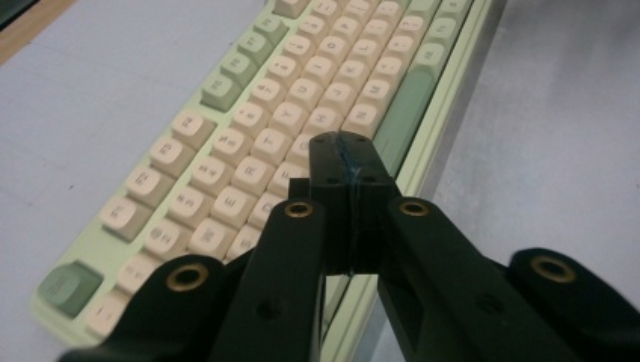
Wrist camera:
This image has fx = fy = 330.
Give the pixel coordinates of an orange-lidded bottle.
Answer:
No orange-lidded bottle in this image
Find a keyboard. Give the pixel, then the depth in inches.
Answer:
(249, 136), 6.9 inches
